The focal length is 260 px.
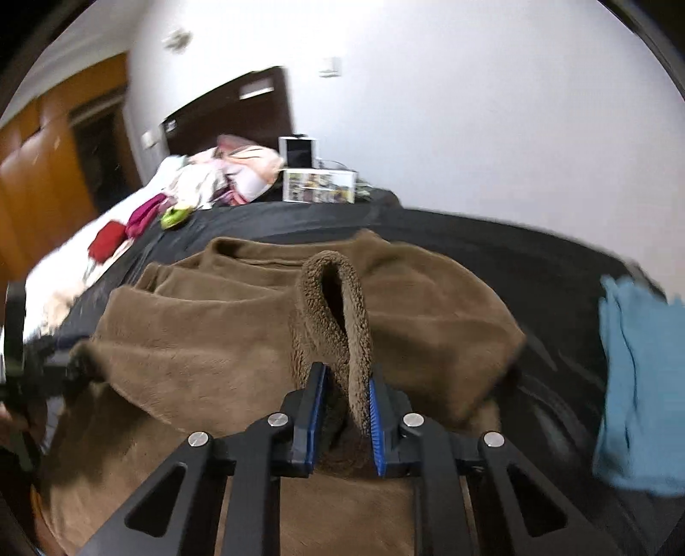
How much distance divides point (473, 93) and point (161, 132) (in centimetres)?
250.4

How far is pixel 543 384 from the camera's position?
18.3 centimetres

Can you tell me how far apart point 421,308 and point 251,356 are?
157 millimetres

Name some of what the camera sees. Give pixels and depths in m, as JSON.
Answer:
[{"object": "brown fleece sweater", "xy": [240, 325], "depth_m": 0.165}]

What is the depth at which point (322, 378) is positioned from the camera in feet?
0.324

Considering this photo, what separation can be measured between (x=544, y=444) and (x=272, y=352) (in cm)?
22.0

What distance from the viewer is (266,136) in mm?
1085

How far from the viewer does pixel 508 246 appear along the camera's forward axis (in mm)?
333

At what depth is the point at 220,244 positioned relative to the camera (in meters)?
0.319

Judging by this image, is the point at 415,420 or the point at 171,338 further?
the point at 171,338

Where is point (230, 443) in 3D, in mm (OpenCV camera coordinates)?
(-35, 42, 67)

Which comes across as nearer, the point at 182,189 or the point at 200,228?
the point at 200,228

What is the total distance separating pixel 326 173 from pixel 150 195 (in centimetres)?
114.1

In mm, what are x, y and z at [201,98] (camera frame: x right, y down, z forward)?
(-915, -1319, 1118)

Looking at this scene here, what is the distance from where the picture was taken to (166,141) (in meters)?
1.628

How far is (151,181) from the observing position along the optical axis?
124.7cm

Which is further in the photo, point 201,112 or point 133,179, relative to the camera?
point 133,179

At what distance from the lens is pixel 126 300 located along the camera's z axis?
18.6 cm
